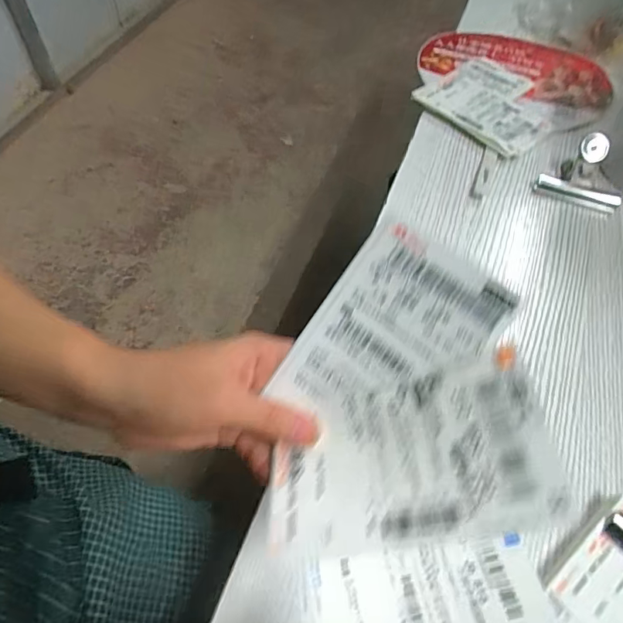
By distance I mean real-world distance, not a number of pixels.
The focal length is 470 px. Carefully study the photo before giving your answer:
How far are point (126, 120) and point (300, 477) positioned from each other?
1.654 meters

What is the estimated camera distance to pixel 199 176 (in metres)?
1.358

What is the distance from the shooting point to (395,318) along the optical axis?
0.238 metres

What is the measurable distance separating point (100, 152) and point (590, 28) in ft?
4.534

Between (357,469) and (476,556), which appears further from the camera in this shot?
(476,556)

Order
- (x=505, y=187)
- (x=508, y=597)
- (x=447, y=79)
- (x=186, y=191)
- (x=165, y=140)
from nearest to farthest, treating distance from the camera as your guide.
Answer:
(x=508, y=597) → (x=505, y=187) → (x=447, y=79) → (x=186, y=191) → (x=165, y=140)

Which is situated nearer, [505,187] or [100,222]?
[505,187]

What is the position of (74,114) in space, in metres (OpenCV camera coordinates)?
(-0.803, -0.667, 1.597)

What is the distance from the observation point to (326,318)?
0.254m

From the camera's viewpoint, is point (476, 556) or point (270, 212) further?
point (270, 212)

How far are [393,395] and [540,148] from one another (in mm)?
399

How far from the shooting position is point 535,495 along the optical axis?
0.613ft

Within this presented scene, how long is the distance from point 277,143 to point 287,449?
1392 mm

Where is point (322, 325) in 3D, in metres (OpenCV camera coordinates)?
(0.006, 0.007, 0.254)

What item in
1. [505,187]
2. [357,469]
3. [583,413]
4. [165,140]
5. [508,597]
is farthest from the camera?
[165,140]

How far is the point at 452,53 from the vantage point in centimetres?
60.8

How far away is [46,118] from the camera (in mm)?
1604

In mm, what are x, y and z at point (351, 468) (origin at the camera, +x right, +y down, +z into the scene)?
(19, 76, 228)

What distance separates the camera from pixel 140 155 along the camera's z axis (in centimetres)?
146.2

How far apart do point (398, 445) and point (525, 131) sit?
1.406 feet

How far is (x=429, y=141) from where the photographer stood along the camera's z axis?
503mm

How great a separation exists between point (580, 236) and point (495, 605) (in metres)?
0.328

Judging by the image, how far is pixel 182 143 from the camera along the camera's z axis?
1558mm
